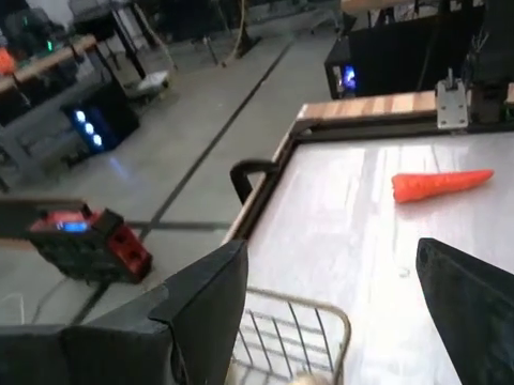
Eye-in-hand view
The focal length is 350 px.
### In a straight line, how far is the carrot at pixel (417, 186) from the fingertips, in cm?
Measured from the fingertips, the carrot at pixel (417, 186) is 42.5 cm away.

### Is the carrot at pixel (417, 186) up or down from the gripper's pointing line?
To aim directly at the carrot at pixel (417, 186), the end effector must shift, in its own frame, down.

